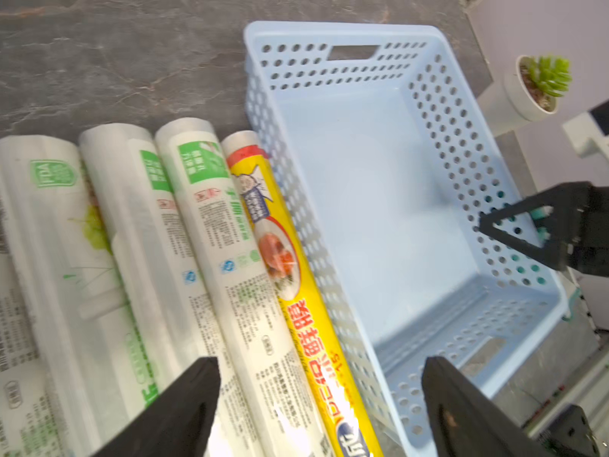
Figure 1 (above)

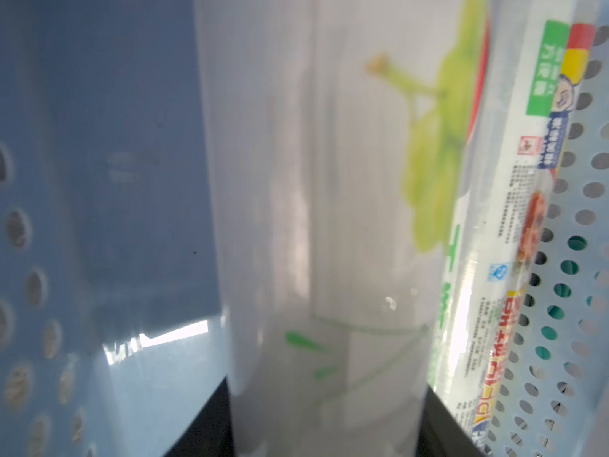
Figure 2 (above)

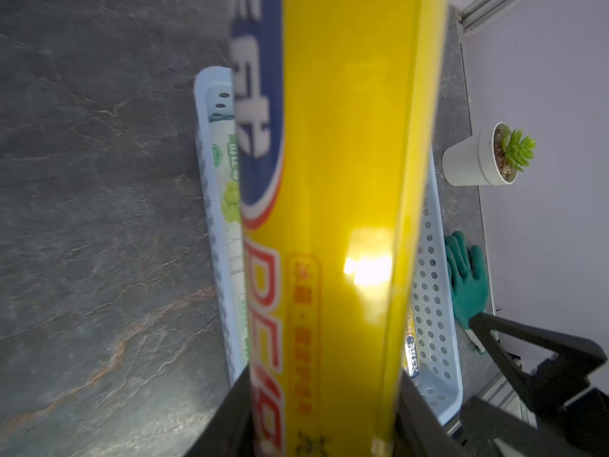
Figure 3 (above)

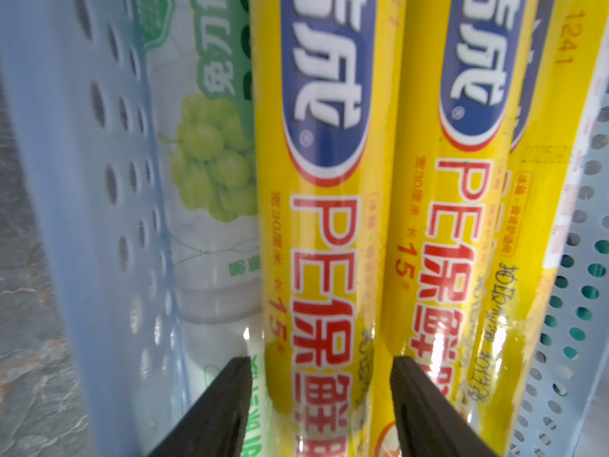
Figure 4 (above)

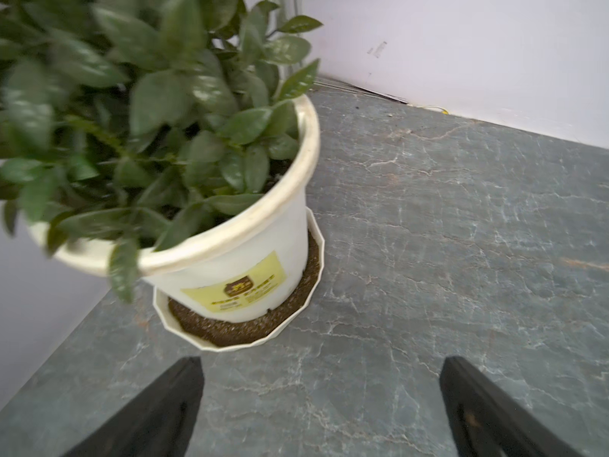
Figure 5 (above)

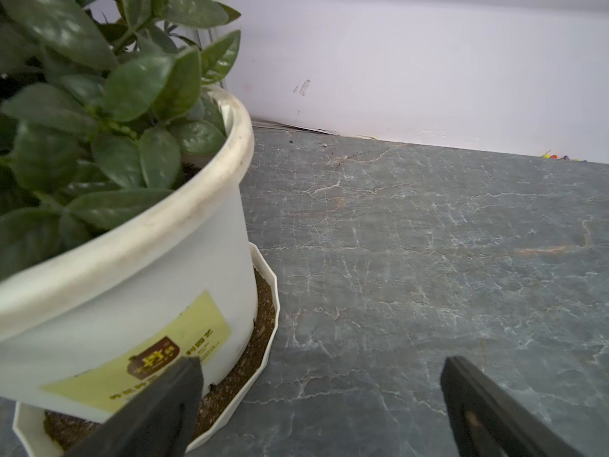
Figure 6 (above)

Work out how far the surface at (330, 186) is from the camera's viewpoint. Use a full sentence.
Measured from the camera, the surface at (330, 186) is 327 mm away.
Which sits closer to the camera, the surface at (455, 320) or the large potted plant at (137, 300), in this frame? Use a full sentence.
Of the surface at (455, 320) and the large potted plant at (137, 300), the shallower in depth is the large potted plant at (137, 300).
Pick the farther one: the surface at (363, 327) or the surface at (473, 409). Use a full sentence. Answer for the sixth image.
Checking the surface at (363, 327) against the surface at (473, 409), the farther from the camera turns out to be the surface at (363, 327).
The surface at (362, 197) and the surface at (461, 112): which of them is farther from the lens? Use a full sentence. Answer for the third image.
Comparing the surface at (362, 197) with the surface at (461, 112), the object at greater depth is the surface at (461, 112).
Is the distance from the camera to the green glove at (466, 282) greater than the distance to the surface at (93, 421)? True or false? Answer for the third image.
True
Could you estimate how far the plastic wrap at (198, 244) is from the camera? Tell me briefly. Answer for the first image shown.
The depth of the plastic wrap at (198, 244) is 194 mm.
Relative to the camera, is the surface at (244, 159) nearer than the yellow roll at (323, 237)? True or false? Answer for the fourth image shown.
False
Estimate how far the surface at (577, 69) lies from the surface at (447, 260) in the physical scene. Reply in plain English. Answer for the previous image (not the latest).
Straight-line distance, the surface at (447, 260) to the surface at (577, 69): 288 mm.
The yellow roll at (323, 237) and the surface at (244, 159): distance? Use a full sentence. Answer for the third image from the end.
The actual distance between the yellow roll at (323, 237) and the surface at (244, 159) is close to 38 mm.
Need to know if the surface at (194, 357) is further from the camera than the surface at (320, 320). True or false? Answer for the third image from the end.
True
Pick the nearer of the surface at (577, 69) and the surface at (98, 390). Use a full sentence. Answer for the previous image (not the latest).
Out of the surface at (577, 69) and the surface at (98, 390), closest to the camera is the surface at (98, 390).
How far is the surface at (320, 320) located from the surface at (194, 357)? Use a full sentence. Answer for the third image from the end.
A string stretched from the surface at (320, 320) to the surface at (194, 357) would measure 57 mm.
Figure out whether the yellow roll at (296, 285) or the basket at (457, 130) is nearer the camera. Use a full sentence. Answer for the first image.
Looking at the basket at (457, 130) and the yellow roll at (296, 285), the camera sits closer to the yellow roll.
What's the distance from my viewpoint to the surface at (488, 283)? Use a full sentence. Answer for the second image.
From where the picture was taken, the surface at (488, 283) is about 116 mm away.
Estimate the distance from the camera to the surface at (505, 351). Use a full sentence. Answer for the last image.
In camera coordinates, the surface at (505, 351) has a depth of 184 mm.
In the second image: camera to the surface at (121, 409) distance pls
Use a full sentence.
Seen from the camera, the surface at (121, 409) lies at a depth of 107 mm.
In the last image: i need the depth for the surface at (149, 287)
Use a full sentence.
The distance between the lens and the surface at (149, 287) is 93 mm.
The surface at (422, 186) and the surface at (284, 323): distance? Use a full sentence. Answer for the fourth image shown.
The 3D distance between the surface at (422, 186) and the surface at (284, 323) comes to 54 mm.
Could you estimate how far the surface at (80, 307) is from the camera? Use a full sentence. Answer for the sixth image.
Looking through the camera, the surface at (80, 307) is about 79 mm away.
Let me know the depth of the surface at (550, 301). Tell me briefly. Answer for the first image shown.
The surface at (550, 301) sits 273 mm from the camera.
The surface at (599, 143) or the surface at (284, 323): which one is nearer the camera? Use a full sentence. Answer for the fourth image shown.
Comparing the surface at (599, 143) and the surface at (284, 323), the smaller distance from the camera belongs to the surface at (284, 323).
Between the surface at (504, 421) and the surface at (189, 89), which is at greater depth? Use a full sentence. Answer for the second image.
Looking at the surface at (504, 421) and the surface at (189, 89), the one further back is the surface at (504, 421).
